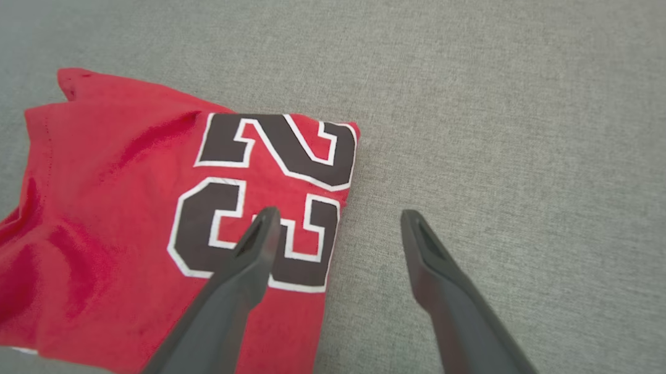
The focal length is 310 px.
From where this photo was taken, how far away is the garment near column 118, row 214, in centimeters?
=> around 15.7cm
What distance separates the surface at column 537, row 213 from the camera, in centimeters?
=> around 15.8cm
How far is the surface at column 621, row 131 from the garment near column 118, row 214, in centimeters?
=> around 28.2cm
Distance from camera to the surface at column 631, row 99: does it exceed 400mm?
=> no
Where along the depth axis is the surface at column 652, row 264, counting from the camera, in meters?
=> around 0.141m
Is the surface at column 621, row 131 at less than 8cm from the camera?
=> no
